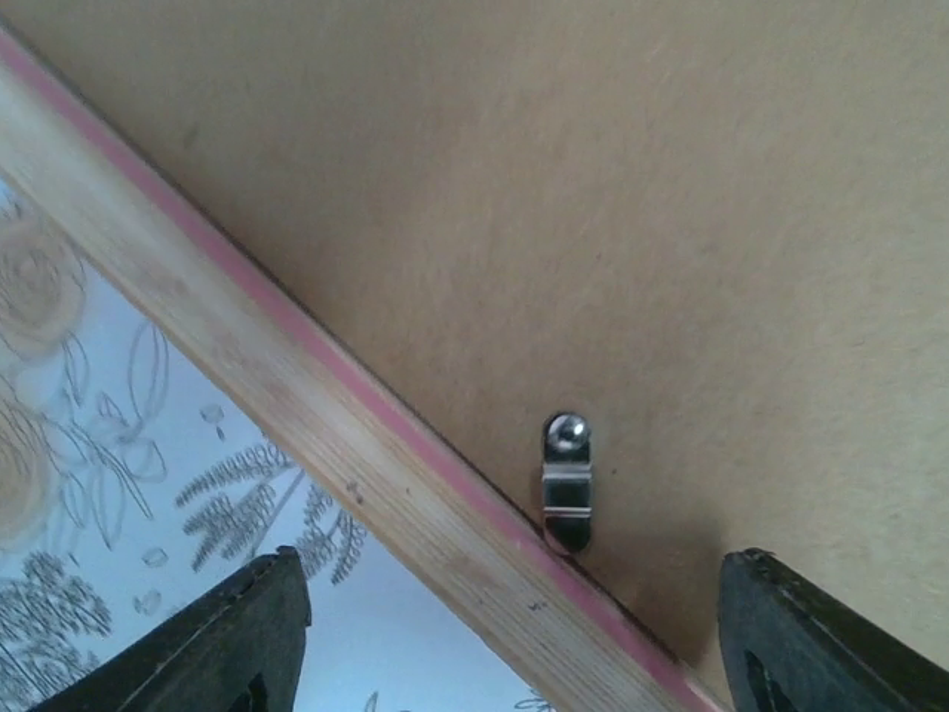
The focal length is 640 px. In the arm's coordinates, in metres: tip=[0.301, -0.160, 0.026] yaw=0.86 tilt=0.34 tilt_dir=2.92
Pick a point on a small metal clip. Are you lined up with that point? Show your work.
Small metal clip: at (567, 430)
Spot straight below the gripper: (512, 580)
Error right in the picture ~ 0.007 m
Error up in the picture ~ 0.021 m
Picture right, in the arm's axes = (cos(yaw), sin(yaw)) = (cos(0.86), sin(0.86)) = (0.652, 0.758)
Picture up, in the arm's axes = (-sin(yaw), cos(yaw)) = (-0.758, 0.652)
Move = error right * picture right + error up * picture up = 0.007 * (0.652, 0.758) + 0.021 * (-0.758, 0.652) = (-0.011, 0.019) m
Target = tip + move = (0.301, -0.160) + (-0.011, 0.019) = (0.290, -0.141) m
Distance to move = sqrt((-0.011)**2 + 0.019**2) = 0.022 m
Lined up (within 0.02 m)? 0.022 >= 0.02, so no
